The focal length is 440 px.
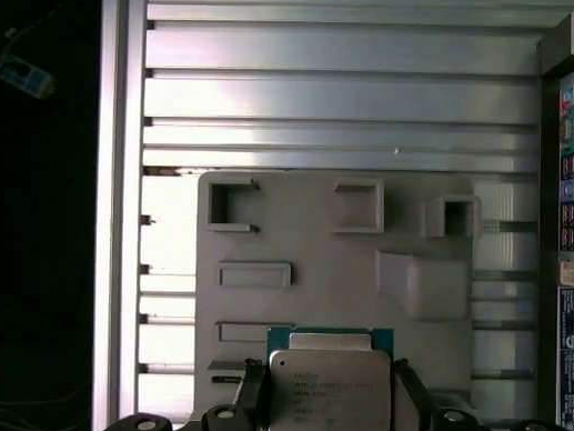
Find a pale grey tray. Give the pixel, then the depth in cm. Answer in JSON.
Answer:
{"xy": [318, 257], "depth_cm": 34.3}

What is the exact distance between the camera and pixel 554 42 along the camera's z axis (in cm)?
31.3

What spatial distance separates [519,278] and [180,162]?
287 millimetres

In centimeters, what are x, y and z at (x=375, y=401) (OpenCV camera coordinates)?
(3.0, 6.3, 14.6)

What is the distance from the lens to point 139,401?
351 mm

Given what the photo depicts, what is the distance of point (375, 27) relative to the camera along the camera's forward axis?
0.357 m

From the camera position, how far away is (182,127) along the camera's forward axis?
14.21 inches

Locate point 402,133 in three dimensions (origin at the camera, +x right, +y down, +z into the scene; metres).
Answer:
(0.093, -0.065, 0.352)

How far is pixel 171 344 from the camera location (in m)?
0.353

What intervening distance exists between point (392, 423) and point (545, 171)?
26.3cm

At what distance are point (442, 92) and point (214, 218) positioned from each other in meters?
0.206

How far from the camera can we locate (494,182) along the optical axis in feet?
1.138

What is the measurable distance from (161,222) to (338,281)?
0.149 metres

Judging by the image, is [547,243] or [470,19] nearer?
[547,243]

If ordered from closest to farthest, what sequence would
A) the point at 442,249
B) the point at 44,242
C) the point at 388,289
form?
the point at 388,289 → the point at 442,249 → the point at 44,242

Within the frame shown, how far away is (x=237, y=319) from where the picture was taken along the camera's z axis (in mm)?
341

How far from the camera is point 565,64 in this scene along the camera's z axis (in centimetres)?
30.8

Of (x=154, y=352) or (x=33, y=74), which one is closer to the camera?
(x=154, y=352)
